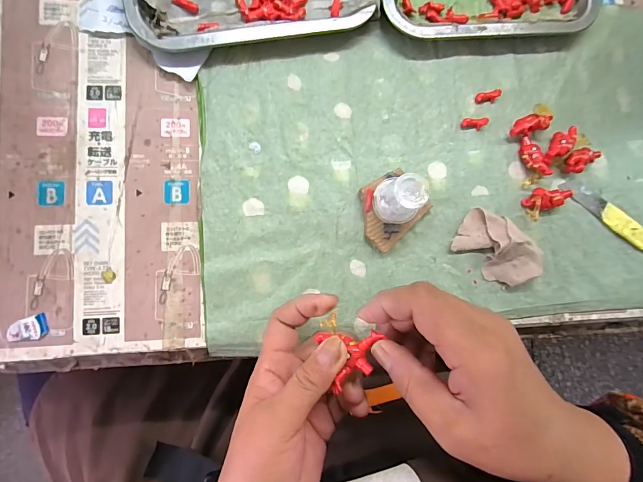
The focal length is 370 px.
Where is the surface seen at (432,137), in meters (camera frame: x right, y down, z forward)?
(0.102, -0.095, 0.336)

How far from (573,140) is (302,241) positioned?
257 millimetres

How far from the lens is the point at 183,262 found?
0.991 feet

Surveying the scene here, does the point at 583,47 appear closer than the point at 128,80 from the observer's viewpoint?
No

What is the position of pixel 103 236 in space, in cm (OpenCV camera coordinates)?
(-17.5, -0.4, 29.6)

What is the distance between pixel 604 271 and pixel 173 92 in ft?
1.370

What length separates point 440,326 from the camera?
0.200 m

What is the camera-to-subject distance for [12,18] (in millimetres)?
305

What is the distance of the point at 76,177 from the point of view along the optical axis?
298 millimetres

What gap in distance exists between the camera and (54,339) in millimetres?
286

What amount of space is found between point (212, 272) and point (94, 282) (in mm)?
92

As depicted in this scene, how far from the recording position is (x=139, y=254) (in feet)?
0.977

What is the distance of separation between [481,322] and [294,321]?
130mm

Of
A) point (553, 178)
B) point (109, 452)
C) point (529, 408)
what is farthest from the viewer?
point (109, 452)

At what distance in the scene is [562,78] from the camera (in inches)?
14.08

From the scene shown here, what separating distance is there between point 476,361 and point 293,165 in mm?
209

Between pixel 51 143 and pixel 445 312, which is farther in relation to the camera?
pixel 51 143

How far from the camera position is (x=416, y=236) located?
1.068 ft

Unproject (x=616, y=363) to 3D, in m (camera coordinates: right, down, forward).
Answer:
(0.818, 0.340, 1.022)

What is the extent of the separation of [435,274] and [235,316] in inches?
6.87

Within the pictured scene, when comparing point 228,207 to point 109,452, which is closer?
point 228,207

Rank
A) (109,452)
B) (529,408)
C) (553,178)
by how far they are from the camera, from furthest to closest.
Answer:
(109,452)
(553,178)
(529,408)

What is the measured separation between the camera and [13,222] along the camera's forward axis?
11.41 inches
